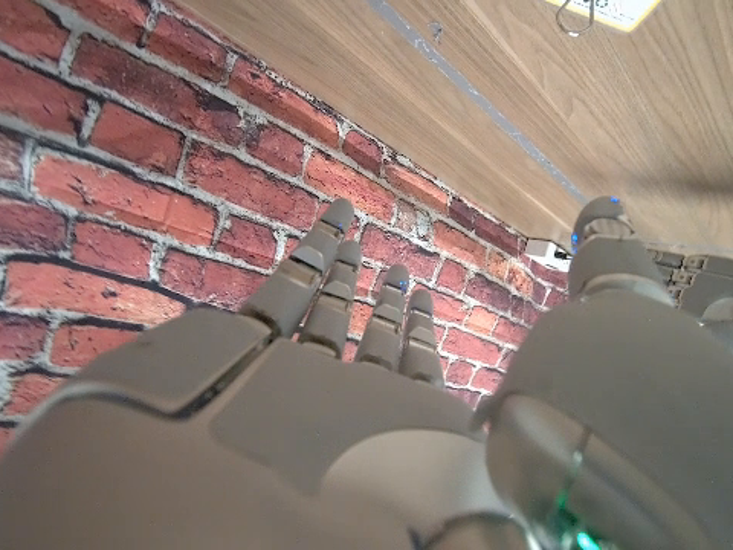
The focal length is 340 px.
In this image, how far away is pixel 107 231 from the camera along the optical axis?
456 mm

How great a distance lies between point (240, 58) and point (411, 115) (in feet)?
0.857

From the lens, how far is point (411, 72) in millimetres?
411

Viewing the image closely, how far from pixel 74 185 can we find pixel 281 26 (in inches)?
11.76

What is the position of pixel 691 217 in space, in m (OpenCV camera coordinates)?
(0.498, -0.081, 0.476)

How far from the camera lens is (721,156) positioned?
1.085ft

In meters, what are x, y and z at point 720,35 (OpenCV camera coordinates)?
(0.254, -0.158, 0.224)

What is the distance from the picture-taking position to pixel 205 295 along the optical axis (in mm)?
503

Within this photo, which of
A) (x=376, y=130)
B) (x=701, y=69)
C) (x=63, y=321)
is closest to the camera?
(x=701, y=69)

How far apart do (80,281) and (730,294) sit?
0.806 meters

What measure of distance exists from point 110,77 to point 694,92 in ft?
2.033

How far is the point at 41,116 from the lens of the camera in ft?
1.377

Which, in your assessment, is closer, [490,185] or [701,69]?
[701,69]

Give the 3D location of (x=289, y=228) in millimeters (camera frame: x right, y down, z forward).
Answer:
(-119, -68, 557)

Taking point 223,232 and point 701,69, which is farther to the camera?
point 223,232

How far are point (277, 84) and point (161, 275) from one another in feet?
1.030

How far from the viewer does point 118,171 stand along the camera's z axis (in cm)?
44.5

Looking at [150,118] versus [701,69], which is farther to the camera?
[150,118]

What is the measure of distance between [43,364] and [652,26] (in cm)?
72.9

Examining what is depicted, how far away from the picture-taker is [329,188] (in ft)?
1.948

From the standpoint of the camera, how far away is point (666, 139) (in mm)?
342

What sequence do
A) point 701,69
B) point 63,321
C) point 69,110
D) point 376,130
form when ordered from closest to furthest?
point 701,69 < point 69,110 < point 63,321 < point 376,130

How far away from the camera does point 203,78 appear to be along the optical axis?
0.502m
